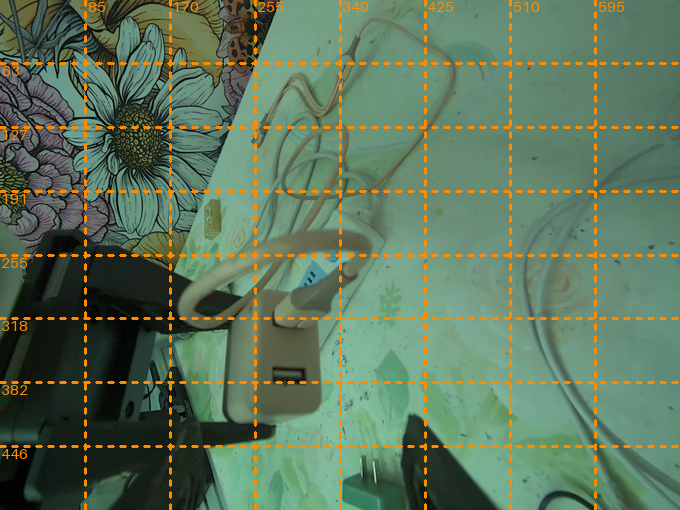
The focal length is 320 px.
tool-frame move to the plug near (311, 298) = right 0.004 metres, up 0.029 metres, forward 0.021 metres
